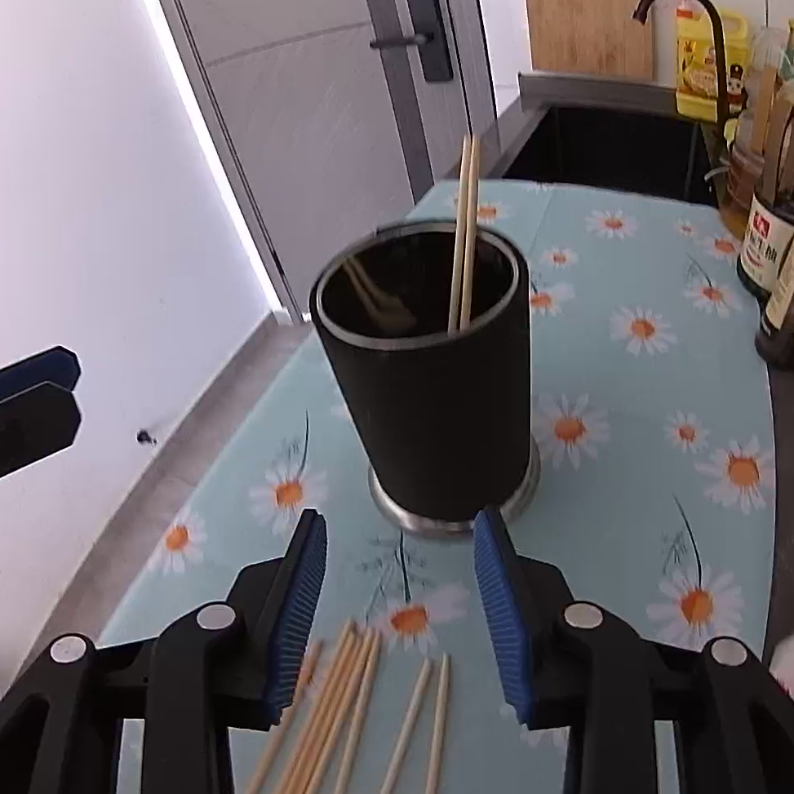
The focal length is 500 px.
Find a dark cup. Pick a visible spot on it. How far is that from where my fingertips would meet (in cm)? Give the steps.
Where the fingertips would meet: at (400, 538), depth ≈ 12.9 cm
Dark cup: at (440, 405), depth ≈ 22.8 cm
Ahead = object depth - fingertip depth = 22.8 - 12.9 = 9.9 cm
Right of the fingertips ≈ 1.9 cm
Down from the fingertips ≈ -3.4 cm
Total distance = √(ahead² + right² + down²) = √(9.9² + 1.9² + (-3.4)²) = 10.6 cm
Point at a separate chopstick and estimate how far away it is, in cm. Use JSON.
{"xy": [444, 678], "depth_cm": 25.3}
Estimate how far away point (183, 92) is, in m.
1.270
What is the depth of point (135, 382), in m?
1.451
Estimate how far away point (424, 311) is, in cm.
29.2
